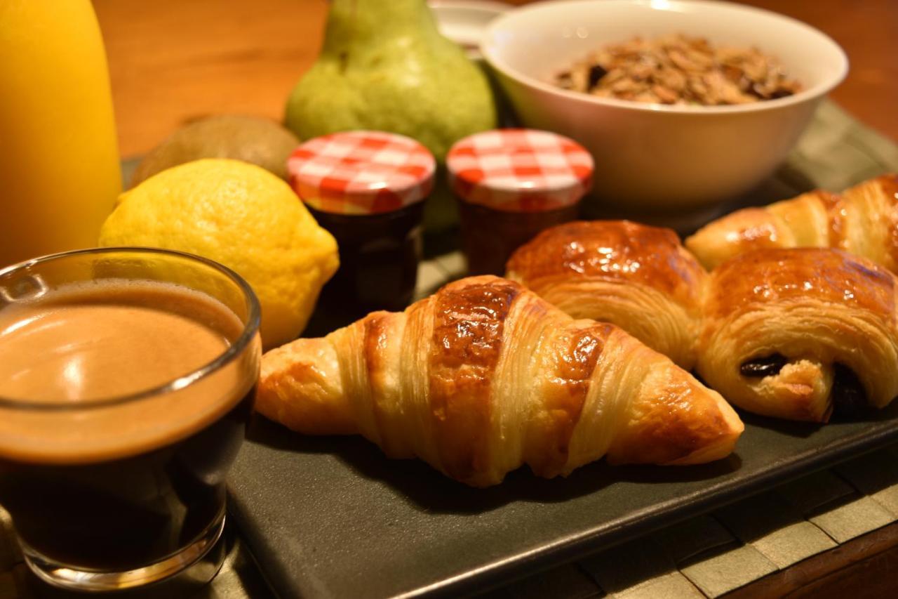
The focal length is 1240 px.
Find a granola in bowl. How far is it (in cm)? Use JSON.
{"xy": [679, 73], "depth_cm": 49.2}
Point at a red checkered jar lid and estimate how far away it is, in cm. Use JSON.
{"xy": [362, 173], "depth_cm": 41.7}
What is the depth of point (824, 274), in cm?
38.2
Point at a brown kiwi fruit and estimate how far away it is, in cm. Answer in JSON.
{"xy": [223, 145], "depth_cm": 43.9}
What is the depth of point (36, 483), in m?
0.304
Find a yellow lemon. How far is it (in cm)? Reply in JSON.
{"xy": [234, 234], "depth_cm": 38.5}
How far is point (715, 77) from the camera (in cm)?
48.6
